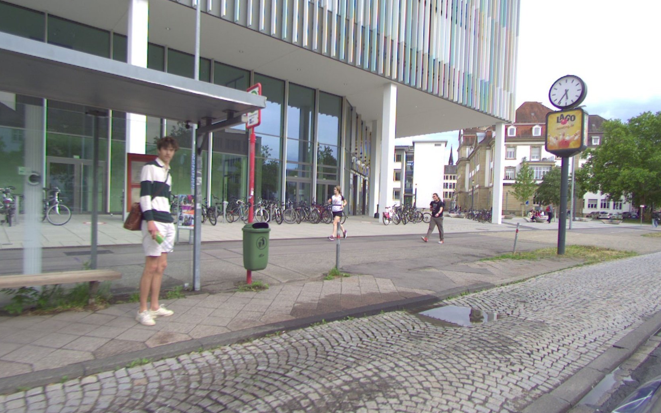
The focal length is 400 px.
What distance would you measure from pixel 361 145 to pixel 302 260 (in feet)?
87.4

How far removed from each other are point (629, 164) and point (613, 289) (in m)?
64.2

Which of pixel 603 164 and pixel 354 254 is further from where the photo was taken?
pixel 603 164

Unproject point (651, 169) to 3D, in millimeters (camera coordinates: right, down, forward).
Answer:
(42681, -4705, 56277)

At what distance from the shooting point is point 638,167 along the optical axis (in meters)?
58.5

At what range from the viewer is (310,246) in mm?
10855

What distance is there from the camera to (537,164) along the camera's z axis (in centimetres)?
7797

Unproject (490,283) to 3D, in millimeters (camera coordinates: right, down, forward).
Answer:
(2995, 1401, 7690)

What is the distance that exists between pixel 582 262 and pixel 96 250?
1166 cm

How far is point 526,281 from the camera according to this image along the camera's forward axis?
857cm

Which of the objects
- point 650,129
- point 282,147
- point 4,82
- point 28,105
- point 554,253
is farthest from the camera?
point 650,129

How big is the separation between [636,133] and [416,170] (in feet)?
102

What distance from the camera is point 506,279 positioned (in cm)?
825

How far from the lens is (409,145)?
71.0m

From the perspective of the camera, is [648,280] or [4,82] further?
[648,280]

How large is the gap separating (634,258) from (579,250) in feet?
5.05

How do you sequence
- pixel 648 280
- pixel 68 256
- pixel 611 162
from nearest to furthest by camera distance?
pixel 68 256
pixel 648 280
pixel 611 162

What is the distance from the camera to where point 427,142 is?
7331 centimetres

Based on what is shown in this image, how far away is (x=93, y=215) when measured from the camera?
187 inches

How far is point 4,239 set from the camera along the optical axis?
28.6 ft

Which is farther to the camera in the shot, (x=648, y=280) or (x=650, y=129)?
(x=650, y=129)

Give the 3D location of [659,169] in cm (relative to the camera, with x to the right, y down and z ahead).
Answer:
(4397, -478, 5656)

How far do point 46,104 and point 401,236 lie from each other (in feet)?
41.1
